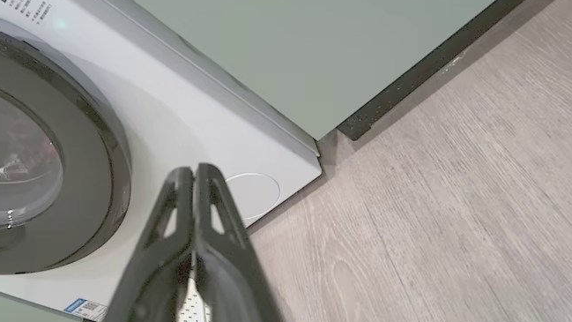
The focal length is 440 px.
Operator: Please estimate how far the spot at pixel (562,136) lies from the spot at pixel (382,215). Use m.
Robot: 0.228 metres.
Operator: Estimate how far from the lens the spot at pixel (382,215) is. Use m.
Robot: 0.646 metres.
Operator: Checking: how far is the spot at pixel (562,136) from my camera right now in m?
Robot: 0.541 metres.
